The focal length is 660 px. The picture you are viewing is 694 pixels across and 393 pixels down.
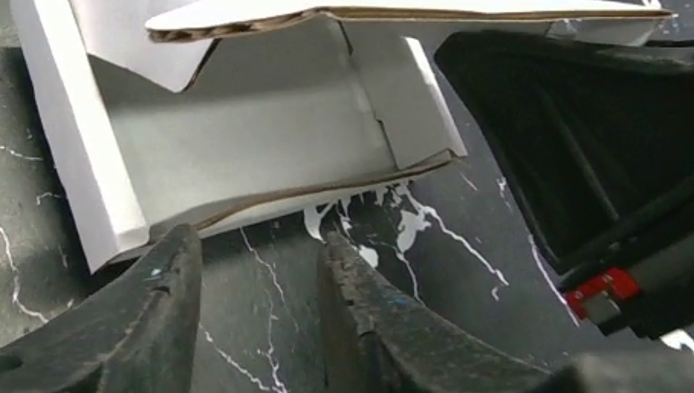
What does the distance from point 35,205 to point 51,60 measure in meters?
0.041

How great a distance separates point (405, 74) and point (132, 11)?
11.8cm

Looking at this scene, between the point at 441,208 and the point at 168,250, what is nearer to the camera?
the point at 168,250

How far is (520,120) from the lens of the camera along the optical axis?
20.1 centimetres

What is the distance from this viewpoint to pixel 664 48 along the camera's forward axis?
0.181 meters

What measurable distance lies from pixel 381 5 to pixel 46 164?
10.4cm

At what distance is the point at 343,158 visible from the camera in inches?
9.34

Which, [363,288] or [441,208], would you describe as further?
[441,208]

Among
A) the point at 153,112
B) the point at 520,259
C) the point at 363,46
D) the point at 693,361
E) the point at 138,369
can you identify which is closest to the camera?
the point at 693,361

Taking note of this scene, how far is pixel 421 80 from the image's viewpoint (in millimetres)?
240

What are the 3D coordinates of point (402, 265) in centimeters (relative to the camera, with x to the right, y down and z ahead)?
(1.9, 2.4, 23.8)

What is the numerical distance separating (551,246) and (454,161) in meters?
0.069

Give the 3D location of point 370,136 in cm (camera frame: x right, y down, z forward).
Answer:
(0.8, -2.2, 24.8)

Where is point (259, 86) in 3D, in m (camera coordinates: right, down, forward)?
(-0.031, -0.038, 0.226)

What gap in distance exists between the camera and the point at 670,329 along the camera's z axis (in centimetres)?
16.8

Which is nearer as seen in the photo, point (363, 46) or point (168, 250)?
point (168, 250)

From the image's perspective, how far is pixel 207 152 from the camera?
0.206 meters

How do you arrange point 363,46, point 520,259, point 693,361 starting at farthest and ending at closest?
point 520,259
point 363,46
point 693,361

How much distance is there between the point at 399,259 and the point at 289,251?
0.045 m

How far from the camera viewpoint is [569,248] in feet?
0.633

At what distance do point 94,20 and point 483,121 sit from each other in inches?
4.68

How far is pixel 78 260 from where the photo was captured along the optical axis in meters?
0.174

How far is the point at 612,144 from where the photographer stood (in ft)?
0.599
